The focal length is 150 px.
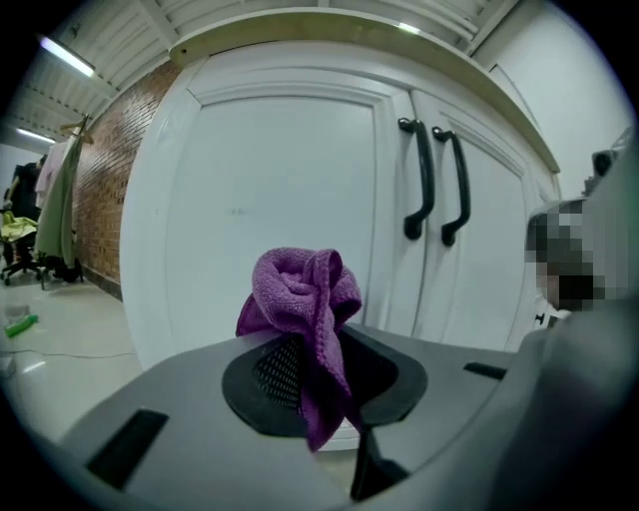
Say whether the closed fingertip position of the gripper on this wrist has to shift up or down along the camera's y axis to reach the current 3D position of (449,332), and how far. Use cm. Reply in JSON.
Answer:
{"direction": "down", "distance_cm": 3.4}

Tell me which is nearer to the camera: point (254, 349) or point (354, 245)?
point (254, 349)

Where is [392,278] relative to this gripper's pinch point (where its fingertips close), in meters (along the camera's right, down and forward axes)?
(0.051, -0.032, 0.004)

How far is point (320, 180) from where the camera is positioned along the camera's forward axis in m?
0.11

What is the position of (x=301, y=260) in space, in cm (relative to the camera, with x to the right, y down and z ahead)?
(-1.3, 0.6, 10.3)

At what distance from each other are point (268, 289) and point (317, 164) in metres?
0.10

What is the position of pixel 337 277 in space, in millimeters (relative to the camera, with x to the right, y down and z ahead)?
(11, 17, 96)

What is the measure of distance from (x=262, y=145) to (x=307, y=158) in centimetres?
4.2

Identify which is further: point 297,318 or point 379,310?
point 379,310

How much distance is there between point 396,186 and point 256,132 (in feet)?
0.43

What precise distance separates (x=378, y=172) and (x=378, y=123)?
2.20 inches

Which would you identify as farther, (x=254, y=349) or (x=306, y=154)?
(x=306, y=154)

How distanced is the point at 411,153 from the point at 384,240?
0.09 meters

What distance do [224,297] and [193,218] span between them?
2.95 inches

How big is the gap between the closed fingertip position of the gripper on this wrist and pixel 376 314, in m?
0.04

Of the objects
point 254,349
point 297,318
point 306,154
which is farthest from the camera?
point 306,154

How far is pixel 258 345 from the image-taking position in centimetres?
7.1

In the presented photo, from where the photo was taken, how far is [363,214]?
113 millimetres

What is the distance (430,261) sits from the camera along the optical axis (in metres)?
0.12

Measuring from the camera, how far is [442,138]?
0.339ft

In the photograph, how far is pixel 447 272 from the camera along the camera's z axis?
4.59 inches

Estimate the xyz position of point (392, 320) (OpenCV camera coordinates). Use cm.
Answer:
(6.3, 5.9, 11.6)

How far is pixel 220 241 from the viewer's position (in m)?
0.11

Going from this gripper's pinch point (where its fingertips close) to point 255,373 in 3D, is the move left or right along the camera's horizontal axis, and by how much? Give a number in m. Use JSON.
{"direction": "left", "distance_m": 0.037}

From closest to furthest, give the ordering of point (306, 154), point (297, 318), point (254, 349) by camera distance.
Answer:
point (254, 349) < point (297, 318) < point (306, 154)

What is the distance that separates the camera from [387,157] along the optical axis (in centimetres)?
11.1

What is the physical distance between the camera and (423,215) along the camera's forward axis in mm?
97
